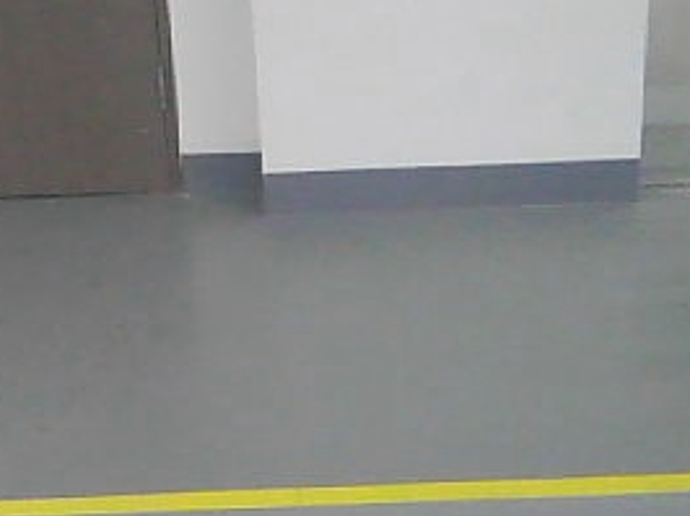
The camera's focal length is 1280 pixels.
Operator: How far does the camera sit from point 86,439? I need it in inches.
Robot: The depth of point 86,439 is 84.5 inches.
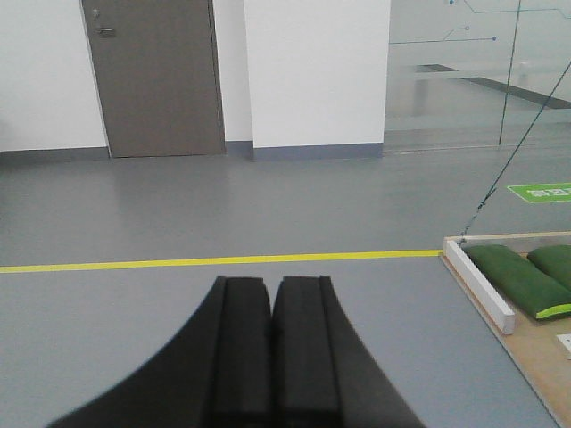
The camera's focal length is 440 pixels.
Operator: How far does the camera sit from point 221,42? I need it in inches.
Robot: The depth of point 221,42 is 126.9 inches.
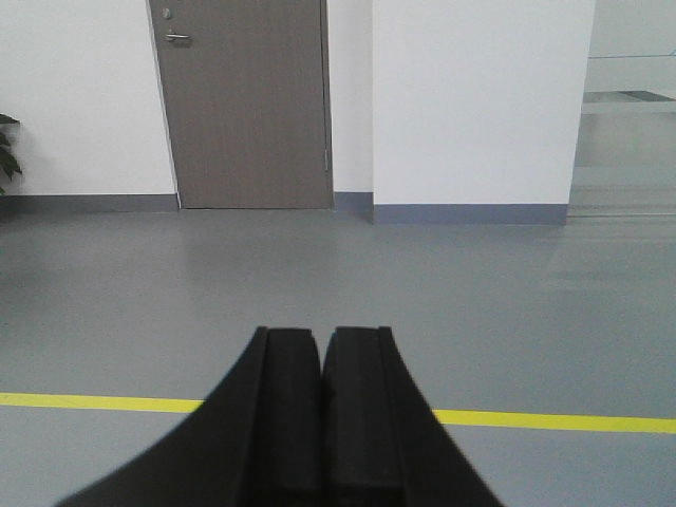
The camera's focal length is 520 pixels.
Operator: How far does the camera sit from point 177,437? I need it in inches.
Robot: The depth of point 177,437 is 3.5 inches.
